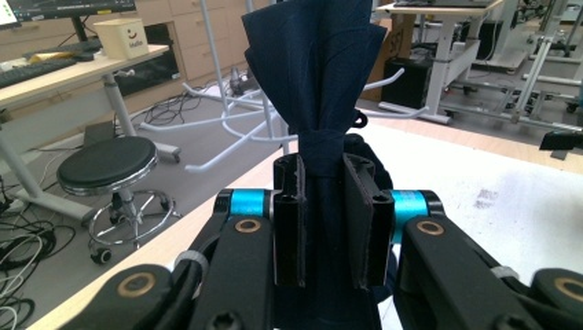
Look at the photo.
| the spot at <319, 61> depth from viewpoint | 8.8 centimeters |
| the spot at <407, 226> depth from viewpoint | 7.1 centimeters |
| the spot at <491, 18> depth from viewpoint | 268.9 centimeters |
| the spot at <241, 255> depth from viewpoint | 6.1 centimeters |
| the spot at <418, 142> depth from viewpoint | 57.6 centimeters |
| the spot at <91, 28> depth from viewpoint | 166.0 centimeters |
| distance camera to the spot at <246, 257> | 6.0 centimeters |
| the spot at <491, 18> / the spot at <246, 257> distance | 348.0 centimeters |
